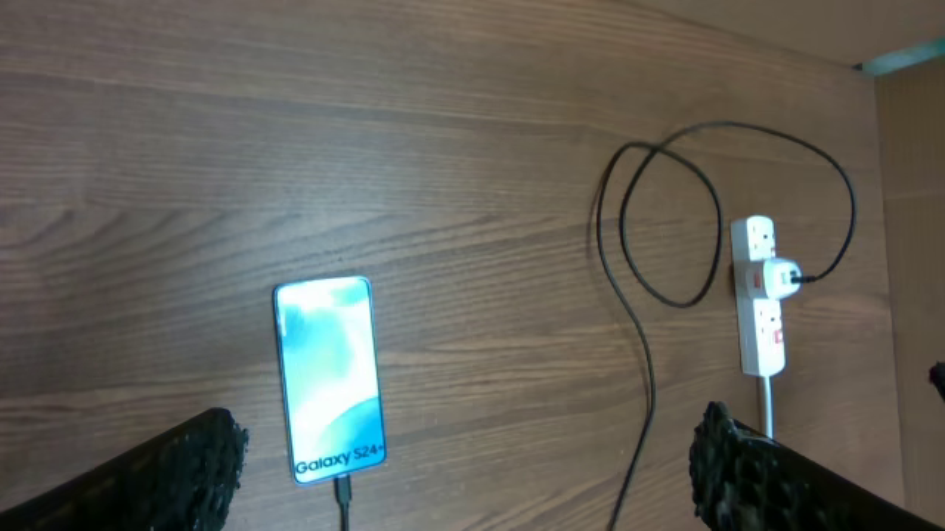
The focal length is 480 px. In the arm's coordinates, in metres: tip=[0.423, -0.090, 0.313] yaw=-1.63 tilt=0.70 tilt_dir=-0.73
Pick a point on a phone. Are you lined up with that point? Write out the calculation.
Phone: at (322, 307)
Spot straight below the gripper: (284, 334)
Error right in the picture ~ 0.028 m
Error up in the picture ~ 0.021 m
Picture right, in the arm's axes = (cos(yaw), sin(yaw)) = (cos(-1.63), sin(-1.63)) = (-0.059, -0.998)
Picture up, in the arm's axes = (-sin(yaw), cos(yaw)) = (0.998, -0.059)
Move = error right * picture right + error up * picture up = 0.028 * (-0.059, -0.998) + 0.021 * (0.998, -0.059) = (0.019, -0.029) m
Target = tip + move = (0.423, -0.090) + (0.019, -0.029) = (0.442, -0.119) m
Length of the move = sqrt(0.019**2 + (-0.029)**2) = 0.035 m
Lined up (within 0.02 m)? 0.035 >= 0.02, so no
